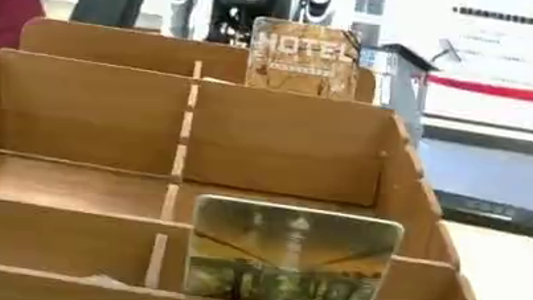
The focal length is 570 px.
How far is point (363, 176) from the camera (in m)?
0.236
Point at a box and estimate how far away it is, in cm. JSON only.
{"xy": [54, 109], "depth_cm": 24.1}
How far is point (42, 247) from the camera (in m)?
0.157
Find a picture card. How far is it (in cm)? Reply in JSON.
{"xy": [292, 253], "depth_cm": 13.0}
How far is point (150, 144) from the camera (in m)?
0.242
